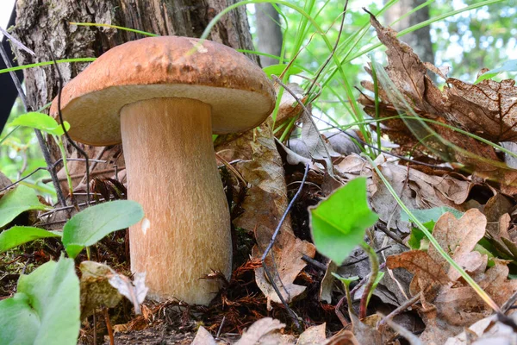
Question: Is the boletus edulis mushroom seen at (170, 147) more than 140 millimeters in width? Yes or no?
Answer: no

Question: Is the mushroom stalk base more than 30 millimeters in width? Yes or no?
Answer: yes

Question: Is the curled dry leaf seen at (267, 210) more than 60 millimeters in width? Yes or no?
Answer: no

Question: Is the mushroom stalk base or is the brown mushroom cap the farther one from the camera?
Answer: The mushroom stalk base is the farther one.

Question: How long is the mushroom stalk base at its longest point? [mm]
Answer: It's 110 millimeters long.

